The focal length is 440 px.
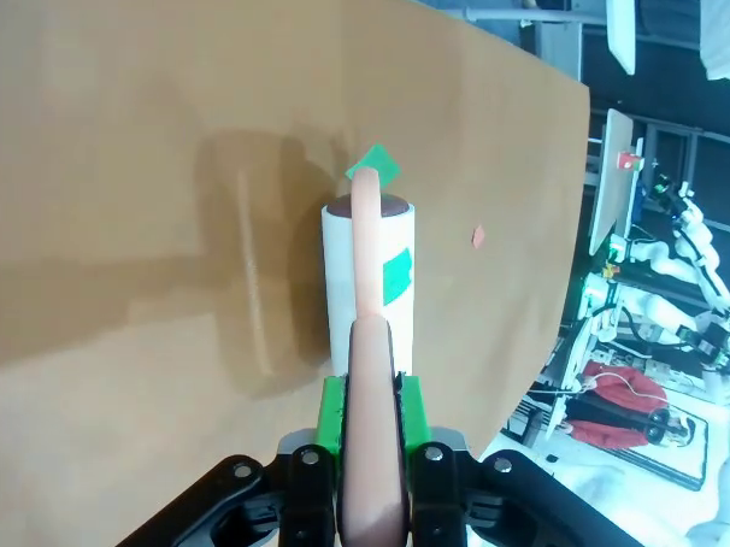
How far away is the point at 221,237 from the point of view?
0.18 metres

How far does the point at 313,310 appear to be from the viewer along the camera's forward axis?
0.24 metres

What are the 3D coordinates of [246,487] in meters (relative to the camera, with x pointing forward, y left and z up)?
(0.091, 0.028, -0.050)

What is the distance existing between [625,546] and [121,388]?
18.0cm

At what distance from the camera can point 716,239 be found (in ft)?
11.07

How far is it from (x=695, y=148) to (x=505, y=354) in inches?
167.65

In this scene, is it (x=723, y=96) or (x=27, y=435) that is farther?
(x=723, y=96)

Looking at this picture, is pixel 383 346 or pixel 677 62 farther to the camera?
pixel 677 62

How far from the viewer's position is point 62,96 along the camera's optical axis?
4.47 inches

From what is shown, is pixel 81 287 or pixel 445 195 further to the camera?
pixel 445 195

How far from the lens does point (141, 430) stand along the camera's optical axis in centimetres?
16.7

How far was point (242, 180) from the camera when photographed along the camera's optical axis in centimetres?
18.6

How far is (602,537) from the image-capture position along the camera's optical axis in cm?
7.2

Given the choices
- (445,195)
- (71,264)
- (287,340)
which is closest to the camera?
(71,264)

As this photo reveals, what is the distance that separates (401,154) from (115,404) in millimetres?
220

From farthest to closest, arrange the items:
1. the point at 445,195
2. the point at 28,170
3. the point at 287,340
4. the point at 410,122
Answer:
the point at 445,195 > the point at 410,122 > the point at 287,340 > the point at 28,170

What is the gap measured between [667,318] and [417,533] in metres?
1.91

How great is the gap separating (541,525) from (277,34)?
0.686 ft

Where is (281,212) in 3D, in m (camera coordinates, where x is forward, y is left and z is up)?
(0.209, 0.041, 0.030)

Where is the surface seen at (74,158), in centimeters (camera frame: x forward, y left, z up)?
(12.4, 10.0, 4.0)

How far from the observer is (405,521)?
3.70 inches

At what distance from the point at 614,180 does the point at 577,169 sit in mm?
1250

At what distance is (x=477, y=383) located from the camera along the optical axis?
520mm
